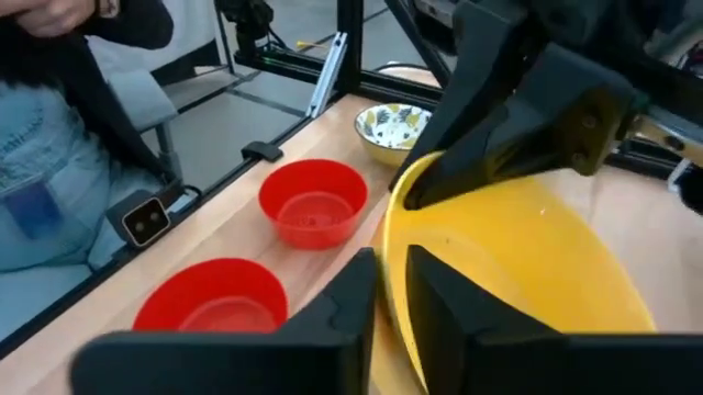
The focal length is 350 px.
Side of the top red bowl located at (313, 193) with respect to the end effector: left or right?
left
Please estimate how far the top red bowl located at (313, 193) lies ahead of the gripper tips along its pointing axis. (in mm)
330 mm
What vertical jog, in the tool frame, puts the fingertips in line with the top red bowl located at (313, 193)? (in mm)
95 mm down
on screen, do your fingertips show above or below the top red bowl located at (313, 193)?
below
